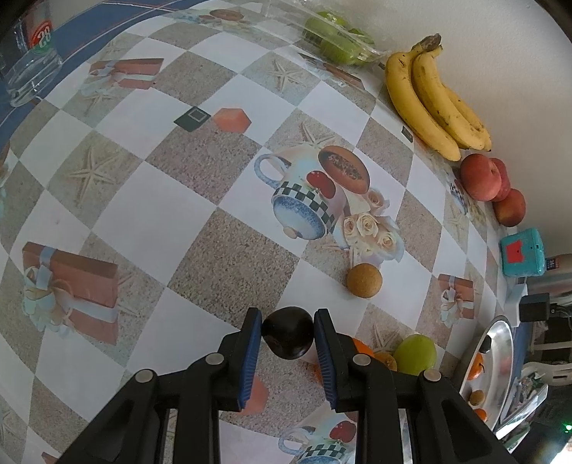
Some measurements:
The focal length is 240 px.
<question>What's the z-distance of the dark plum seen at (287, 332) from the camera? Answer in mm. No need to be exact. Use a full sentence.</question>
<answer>The estimated depth of the dark plum seen at (287, 332) from the camera is 110mm.</answer>
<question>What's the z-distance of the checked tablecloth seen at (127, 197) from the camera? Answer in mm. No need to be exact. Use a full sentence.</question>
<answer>The estimated depth of the checked tablecloth seen at (127, 197) from the camera is 133mm.</answer>
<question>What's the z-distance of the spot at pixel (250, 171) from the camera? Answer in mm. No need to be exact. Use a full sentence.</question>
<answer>The estimated depth of the spot at pixel (250, 171) from the camera is 168mm.</answer>
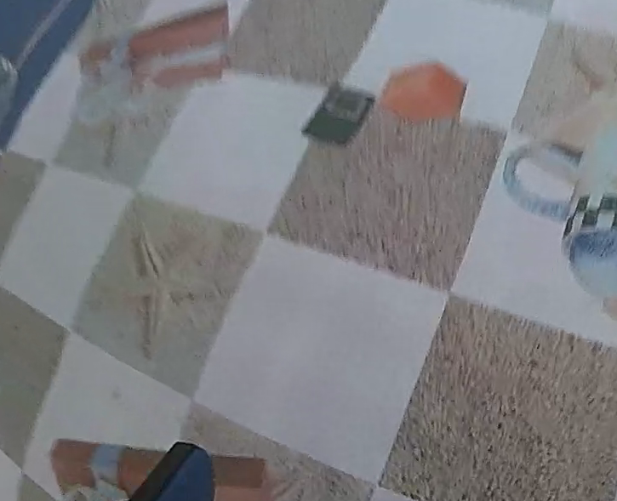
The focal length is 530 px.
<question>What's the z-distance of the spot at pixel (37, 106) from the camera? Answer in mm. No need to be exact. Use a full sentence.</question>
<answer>The estimated depth of the spot at pixel (37, 106) from the camera is 261mm.</answer>
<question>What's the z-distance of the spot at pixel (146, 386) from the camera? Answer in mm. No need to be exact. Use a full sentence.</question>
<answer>The estimated depth of the spot at pixel (146, 386) from the camera is 175mm.</answer>
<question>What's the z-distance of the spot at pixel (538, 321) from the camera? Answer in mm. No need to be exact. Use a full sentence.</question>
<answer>The estimated depth of the spot at pixel (538, 321) from the camera is 143mm.</answer>
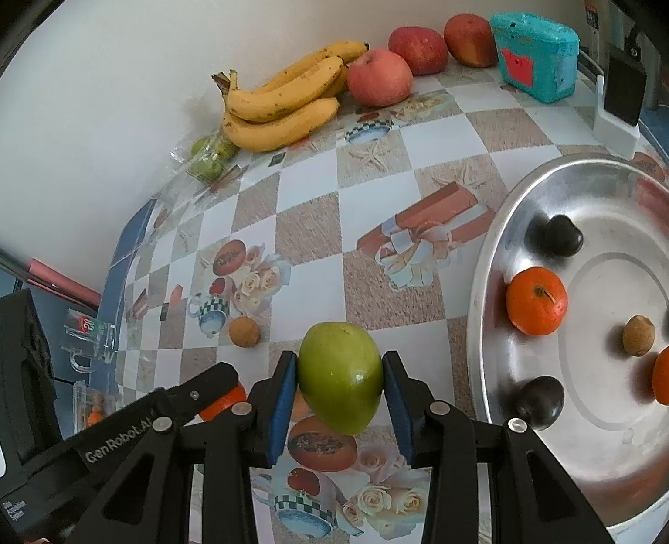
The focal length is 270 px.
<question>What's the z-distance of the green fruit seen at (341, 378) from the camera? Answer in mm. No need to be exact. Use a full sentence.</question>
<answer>The estimated depth of the green fruit seen at (341, 378) from the camera is 99mm.</answer>
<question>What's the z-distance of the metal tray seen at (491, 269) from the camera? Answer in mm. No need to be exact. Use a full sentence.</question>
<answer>The estimated depth of the metal tray seen at (491, 269) from the camera is 120mm.</answer>
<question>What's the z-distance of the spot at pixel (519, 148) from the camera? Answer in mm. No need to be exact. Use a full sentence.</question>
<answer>The estimated depth of the spot at pixel (519, 148) from the camera is 165mm.</answer>
